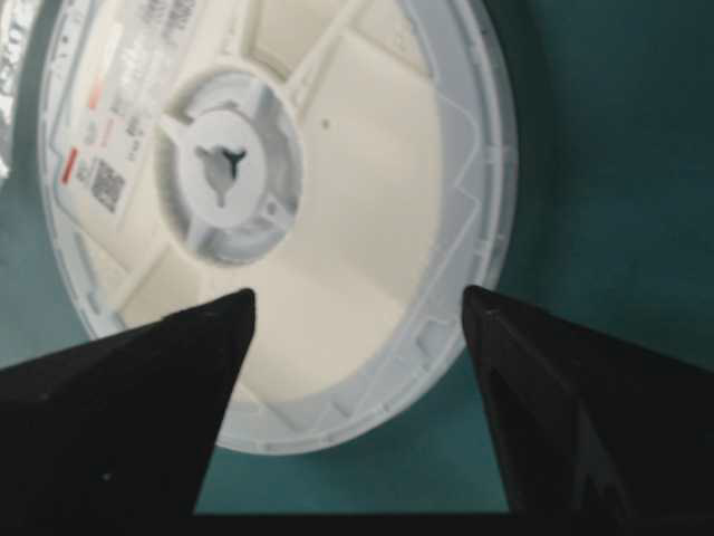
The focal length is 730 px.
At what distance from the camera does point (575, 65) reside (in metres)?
0.161

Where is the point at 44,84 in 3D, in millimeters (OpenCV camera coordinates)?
(-107, -67, 252)

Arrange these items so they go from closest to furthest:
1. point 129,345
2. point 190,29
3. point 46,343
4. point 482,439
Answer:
point 129,345 < point 482,439 < point 190,29 < point 46,343

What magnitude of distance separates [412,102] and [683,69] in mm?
60

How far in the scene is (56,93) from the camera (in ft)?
0.819

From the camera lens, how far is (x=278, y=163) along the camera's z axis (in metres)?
0.199

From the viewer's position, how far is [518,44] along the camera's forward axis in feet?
0.548

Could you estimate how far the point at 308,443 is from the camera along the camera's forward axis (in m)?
0.205

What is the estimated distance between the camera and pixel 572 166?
6.50 inches

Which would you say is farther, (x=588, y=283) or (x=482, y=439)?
(x=482, y=439)

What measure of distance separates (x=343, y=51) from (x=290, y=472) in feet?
0.414

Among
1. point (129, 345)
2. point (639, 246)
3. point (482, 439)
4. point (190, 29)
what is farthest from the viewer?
point (190, 29)

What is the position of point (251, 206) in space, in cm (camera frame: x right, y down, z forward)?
(-2.9, -2.0, 20.6)

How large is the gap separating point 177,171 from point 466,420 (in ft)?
0.373

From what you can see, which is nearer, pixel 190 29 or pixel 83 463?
pixel 83 463

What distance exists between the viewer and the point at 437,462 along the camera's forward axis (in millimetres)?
197

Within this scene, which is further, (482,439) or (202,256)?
(202,256)

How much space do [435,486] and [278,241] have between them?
0.081 meters

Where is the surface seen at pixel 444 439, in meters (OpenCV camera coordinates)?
(0.025, 0.043, 0.194)

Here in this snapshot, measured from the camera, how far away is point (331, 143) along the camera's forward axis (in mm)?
190

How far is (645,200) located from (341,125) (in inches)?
3.00

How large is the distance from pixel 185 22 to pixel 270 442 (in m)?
0.125

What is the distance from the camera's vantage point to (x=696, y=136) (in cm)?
15.0
